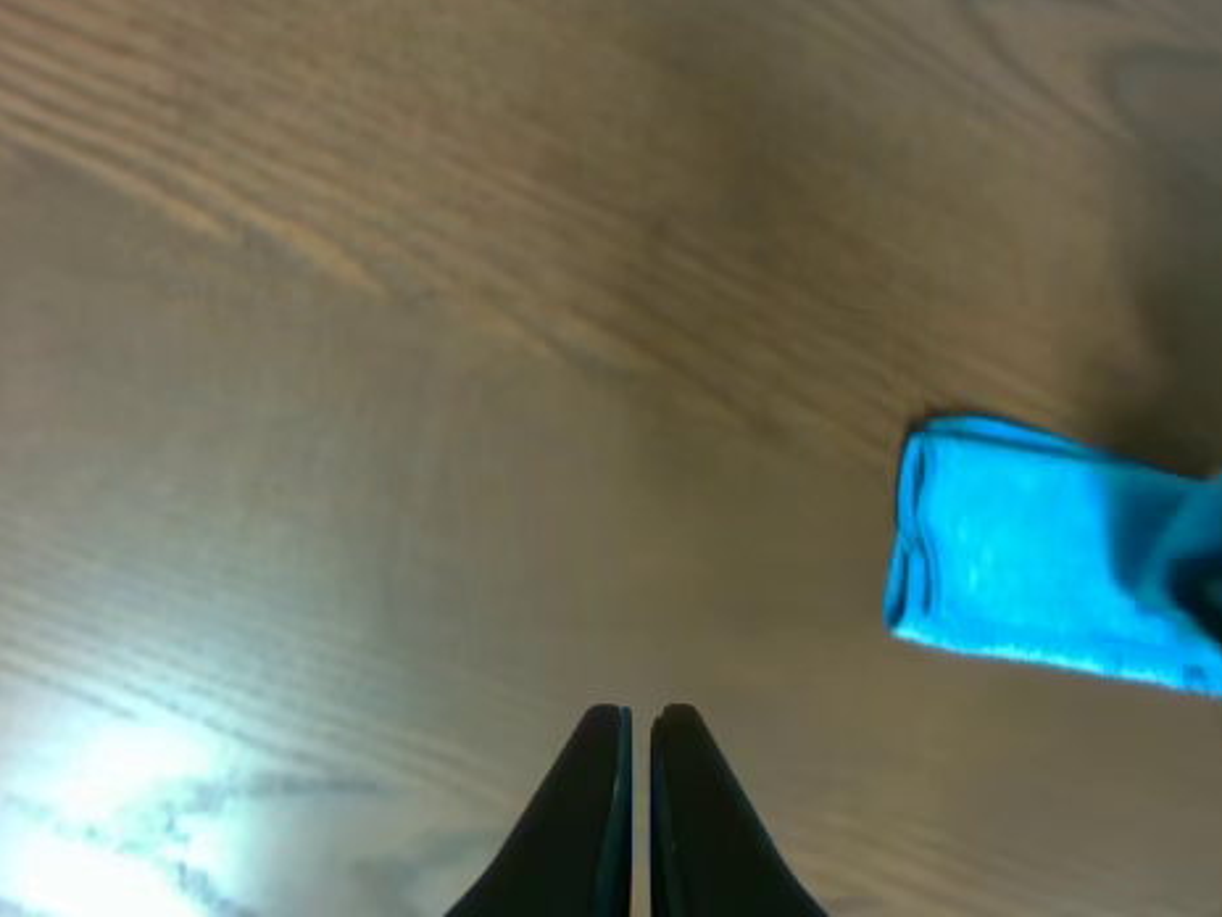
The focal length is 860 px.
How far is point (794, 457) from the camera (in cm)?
38.2
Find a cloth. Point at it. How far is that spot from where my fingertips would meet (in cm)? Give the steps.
Where the fingertips would meet: at (627, 747), depth ≈ 9.5 cm
Cloth: at (1054, 538), depth ≈ 41.0 cm
Forward = object depth − fingertip depth = 41.0 − 9.5 = 31.5 cm
Right of the fingertips ≈ 20.2 cm
Down from the fingertips ≈ 1.2 cm
Straight-line distance = √(forward² + right² + down²) = √(31.5² + 20.2² + 1.2²) = 37.4 cm
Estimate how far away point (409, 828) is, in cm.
33.2
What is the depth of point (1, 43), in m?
0.313
